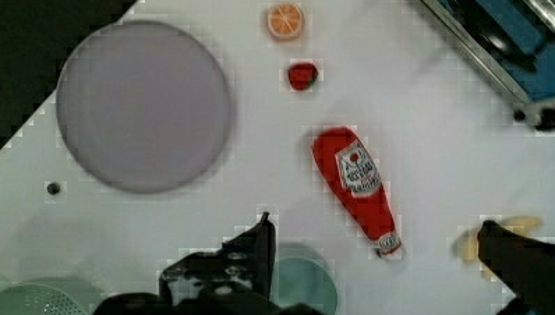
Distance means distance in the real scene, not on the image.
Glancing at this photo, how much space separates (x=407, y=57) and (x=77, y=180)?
1.686 feet

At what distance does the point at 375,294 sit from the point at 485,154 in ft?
0.859

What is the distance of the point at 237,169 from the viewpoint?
628mm

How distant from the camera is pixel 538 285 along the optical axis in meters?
0.130

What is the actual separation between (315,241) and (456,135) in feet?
0.849

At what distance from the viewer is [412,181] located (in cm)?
62.7

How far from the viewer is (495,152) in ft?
2.046

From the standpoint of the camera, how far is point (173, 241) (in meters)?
0.636

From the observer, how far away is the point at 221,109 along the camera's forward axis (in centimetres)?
60.9

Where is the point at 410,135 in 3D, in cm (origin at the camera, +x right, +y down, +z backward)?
(19.5, -3.2, -62.7)

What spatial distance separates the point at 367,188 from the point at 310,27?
24.9 cm

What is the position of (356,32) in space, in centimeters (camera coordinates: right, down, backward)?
(11.5, -18.3, -62.7)

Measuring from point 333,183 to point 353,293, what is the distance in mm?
171

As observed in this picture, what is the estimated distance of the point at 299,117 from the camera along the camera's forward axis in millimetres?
628

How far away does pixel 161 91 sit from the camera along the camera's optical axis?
23.92 inches

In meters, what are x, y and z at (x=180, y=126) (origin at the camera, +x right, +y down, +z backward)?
(-0.137, -0.044, -0.613)

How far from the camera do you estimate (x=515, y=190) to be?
62.2 cm

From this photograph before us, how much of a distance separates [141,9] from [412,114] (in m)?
0.421
